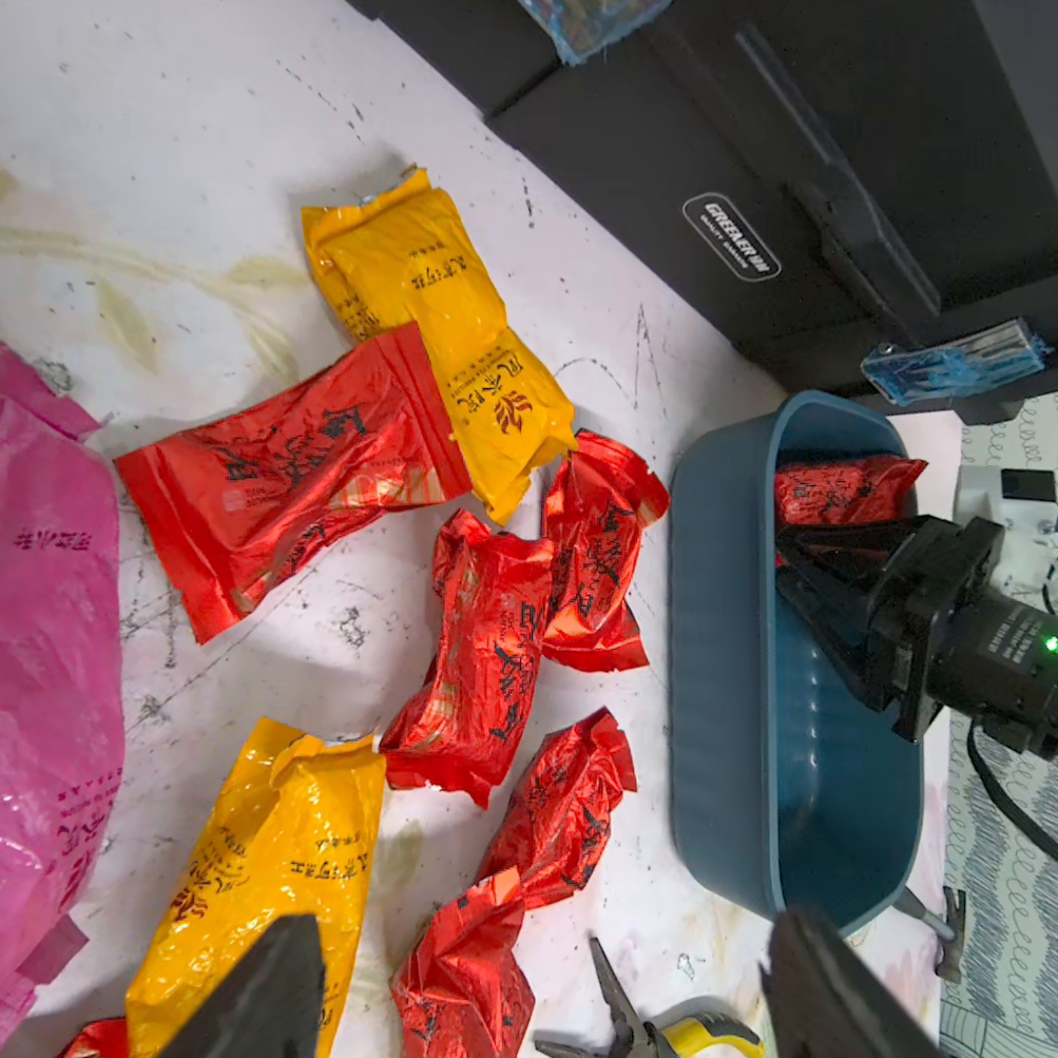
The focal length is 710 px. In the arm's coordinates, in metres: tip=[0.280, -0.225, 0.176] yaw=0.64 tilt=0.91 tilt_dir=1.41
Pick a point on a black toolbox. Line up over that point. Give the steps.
Black toolbox: pixel (858, 142)
Spot straight below the gripper: (221, 800)
Error right in the image ≈ 0.177 m
Error up in the image ≈ 0.204 m
Image right, in the arm's axes = (cos(yaw), sin(yaw)) = (cos(0.64), sin(0.64)) = (0.802, 0.597)
Image up, in the arm's axes = (-sin(yaw), cos(yaw)) = (-0.597, 0.802)
Move = error right × image right + error up × image up = 0.177 × (0.802, 0.597) + 0.204 × (-0.597, 0.802) = (0.020, 0.269) m
Target = tip + move = (0.280, -0.225) + (0.020, 0.269) = (0.300, 0.044) m
Distance to move = √(0.020² + 0.269²) = 0.270 m
Lined up already (within 0.02 m)? 0.270 ≥ 0.02, so no
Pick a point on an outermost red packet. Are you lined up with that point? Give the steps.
Outermost red packet: pixel (604, 499)
Spot straight below the gripper: (221, 800)
Error right in the image ≈ 0.148 m
Error up in the image ≈ 0.093 m
Image right, in the arm's axes = (cos(yaw), sin(yaw)) = (cos(0.64), sin(0.64)) = (0.802, 0.597)
Image up, in the arm's axes = (-sin(yaw), cos(yaw)) = (-0.597, 0.802)
Move = error right × image right + error up × image up = 0.148 × (0.802, 0.597) + 0.093 × (-0.597, 0.802) = (0.063, 0.163) m
Target = tip + move = (0.280, -0.225) + (0.063, 0.163) = (0.343, -0.062) m
Distance to move = √(0.063² + 0.163²) = 0.175 m
Lined up (within 0.02 m)? 0.175 ≥ 0.02, so no
